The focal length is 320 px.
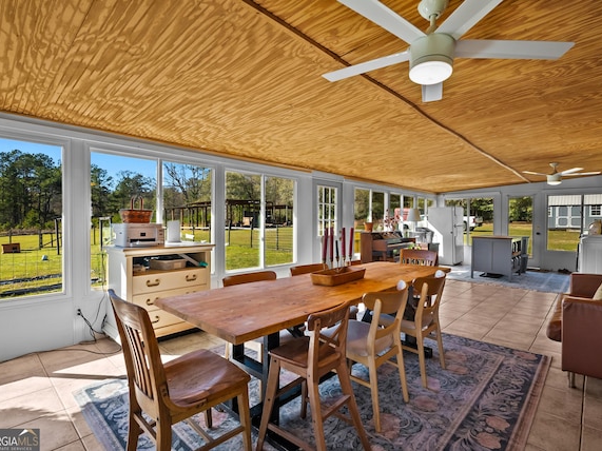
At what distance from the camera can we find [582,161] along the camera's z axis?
18.3 feet

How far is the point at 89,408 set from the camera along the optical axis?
2220mm

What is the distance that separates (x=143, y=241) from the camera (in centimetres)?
340

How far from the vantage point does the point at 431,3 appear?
4.60 ft

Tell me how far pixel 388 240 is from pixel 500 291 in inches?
88.4

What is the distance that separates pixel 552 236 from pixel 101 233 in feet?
33.6

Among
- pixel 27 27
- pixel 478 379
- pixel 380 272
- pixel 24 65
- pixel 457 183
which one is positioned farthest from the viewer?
pixel 457 183

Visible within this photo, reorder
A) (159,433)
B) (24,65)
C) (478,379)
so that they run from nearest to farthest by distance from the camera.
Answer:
1. (159,433)
2. (24,65)
3. (478,379)

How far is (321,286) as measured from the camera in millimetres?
2450

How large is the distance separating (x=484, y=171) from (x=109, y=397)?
277 inches

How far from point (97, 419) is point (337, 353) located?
5.43ft

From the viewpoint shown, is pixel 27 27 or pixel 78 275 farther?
pixel 78 275

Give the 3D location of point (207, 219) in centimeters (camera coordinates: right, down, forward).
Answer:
(-133, -8, 453)

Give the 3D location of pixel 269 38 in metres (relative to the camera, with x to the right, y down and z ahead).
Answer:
(-0.17, -1.05, 1.77)

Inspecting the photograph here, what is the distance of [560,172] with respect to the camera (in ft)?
20.7

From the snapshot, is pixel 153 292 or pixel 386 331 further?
pixel 153 292

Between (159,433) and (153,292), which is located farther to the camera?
(153,292)

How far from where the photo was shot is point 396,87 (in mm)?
2461

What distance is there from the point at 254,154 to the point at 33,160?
247 cm

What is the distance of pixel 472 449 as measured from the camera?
5.80 ft

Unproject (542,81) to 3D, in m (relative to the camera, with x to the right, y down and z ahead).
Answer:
(1.80, -1.07, 2.29)

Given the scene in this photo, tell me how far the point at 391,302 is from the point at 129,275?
8.39 ft

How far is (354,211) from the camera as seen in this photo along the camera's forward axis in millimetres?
7057
